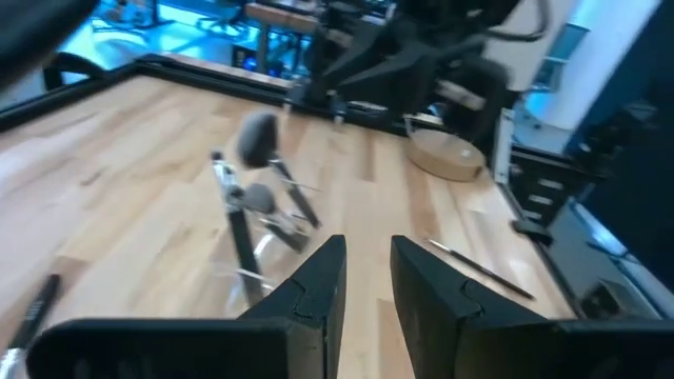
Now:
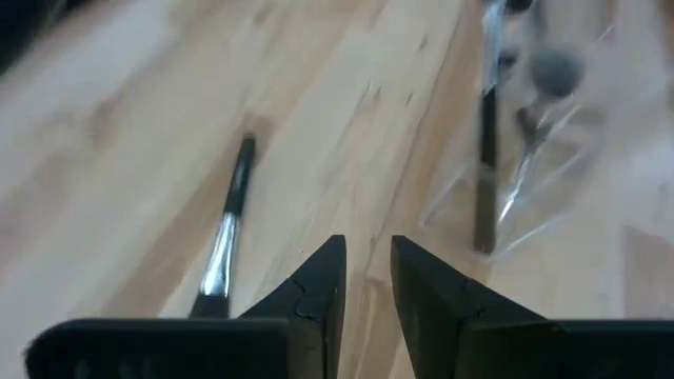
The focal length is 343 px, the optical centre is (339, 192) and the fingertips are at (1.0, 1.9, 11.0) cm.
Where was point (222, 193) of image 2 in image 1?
[11, 331]
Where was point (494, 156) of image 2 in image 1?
[255, 264]
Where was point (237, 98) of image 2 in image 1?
[50, 246]
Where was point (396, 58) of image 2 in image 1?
[207, 205]
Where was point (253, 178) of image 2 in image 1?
[52, 309]
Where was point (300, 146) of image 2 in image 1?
[108, 278]
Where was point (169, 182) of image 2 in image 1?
out of view
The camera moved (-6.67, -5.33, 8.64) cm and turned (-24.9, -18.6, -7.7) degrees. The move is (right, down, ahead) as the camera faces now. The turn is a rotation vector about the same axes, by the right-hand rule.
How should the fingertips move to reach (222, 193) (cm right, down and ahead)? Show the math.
In image 1: (11, 331)
Lens distortion: small
Without the rotation = (11, 331) rotated by (24.9, 18.6, 7.7) degrees = (184, 135)
Parallax in y = 135 - 193 = -58 px
Pixels from centre = 135 - 192 = -57 px
Depth = (focal length × move down - pixels from centre × move ahead) / parallax = (343 × (-5.33) - (-57) × 8.64) / (-58) = (-1828.19 - (-492.48)) / (-58) = -1335.71 / (-58) = 23.0 cm
Right of the camera = (x - centre x) × depth / focal length = (222 - 339) × 23.0 / 343 = -7.8 cm
Down from the camera = (y - centre y) × depth / focal length = (193 - 192) × 23.0 / 343 = 0.1 cm
From the fingertips = (right, down, depth) - fingertips = (-7.8, 0.1, 23.0) - (1.0, 1.9, 11.0) = (-8.8, -1.8, 12.0) cm
Between the fingers? no
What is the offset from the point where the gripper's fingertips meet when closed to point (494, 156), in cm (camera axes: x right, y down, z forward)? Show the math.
In image 1: (255, 264)
Lens distortion: small
Without the rotation = (255, 264) rotated by (24.9, 18.6, 7.7) degrees = (371, 107)
Parallax in x = 371 - 494 = -123 px
Pixels from centre = 371 - 339 = 32 px
Depth = (focal length × move right - pixels from centre × move ahead) / parallax = (343 × (-6.67) - 32 × 8.64) / (-123) = (-2287.81 - 276.48) / (-123) = -2564.29 / (-123) = 20.8 cm
Right of the camera = (x - centre x) × depth / focal length = (494 - 339) × 20.8 / 343 = 9.4 cm
Down from the camera = (y - centre y) × depth / focal length = (156 - 192) × 20.8 / 343 = -2.2 cm
From the fingertips = (right, down, depth) - fingertips = (9.4, -2.2, 20.8) - (1.0, 1.9, 11.0) = (8.4, -4.1, 9.8) cm
Between the fingers? no
